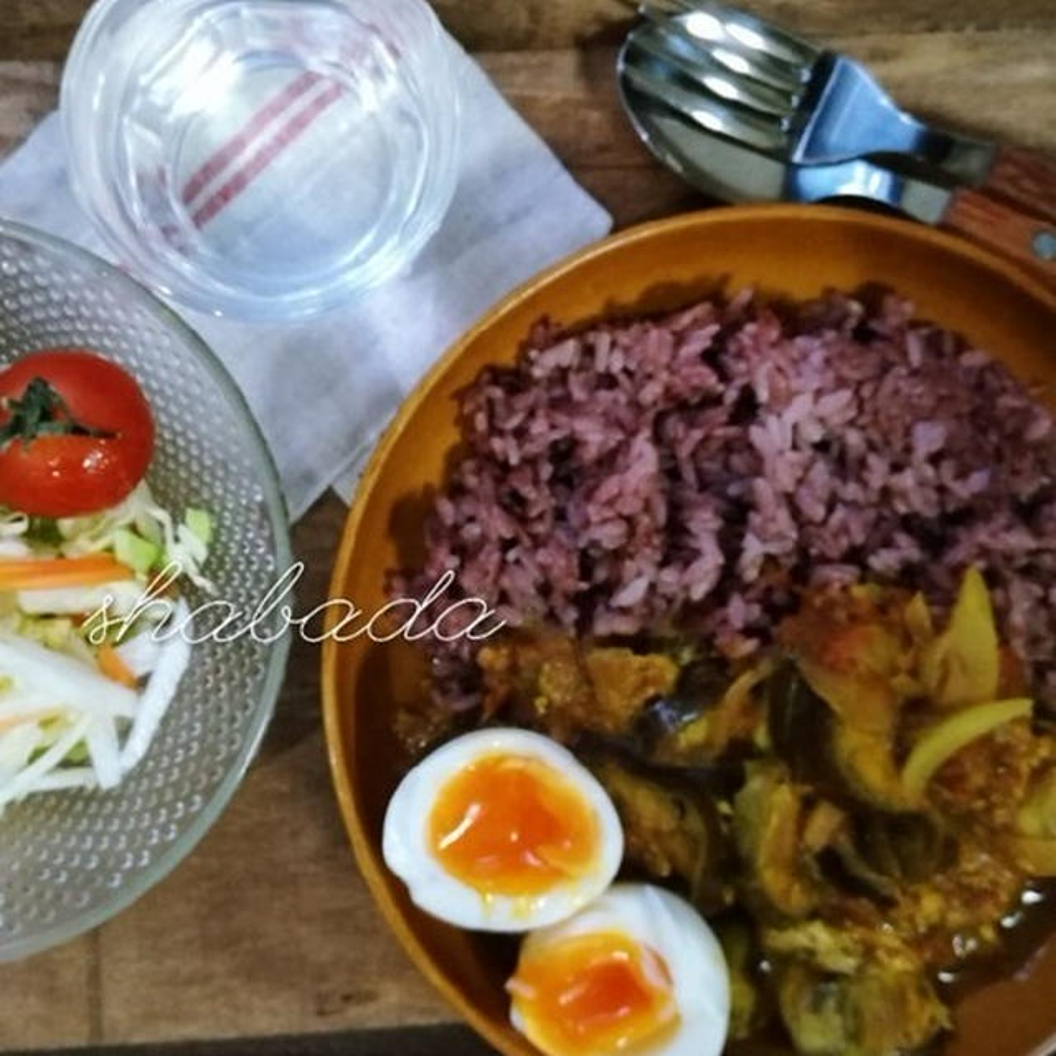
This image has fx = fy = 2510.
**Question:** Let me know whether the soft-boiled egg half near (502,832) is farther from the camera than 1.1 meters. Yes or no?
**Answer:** no

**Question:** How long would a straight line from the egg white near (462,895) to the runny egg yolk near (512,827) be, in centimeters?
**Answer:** That's roughly 1.8 centimeters.

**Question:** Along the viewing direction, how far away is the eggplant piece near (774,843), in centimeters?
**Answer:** Maybe 55.5 centimeters.

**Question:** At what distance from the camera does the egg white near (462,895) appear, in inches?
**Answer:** It's about 21.5 inches away.

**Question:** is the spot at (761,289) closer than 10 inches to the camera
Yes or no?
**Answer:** no

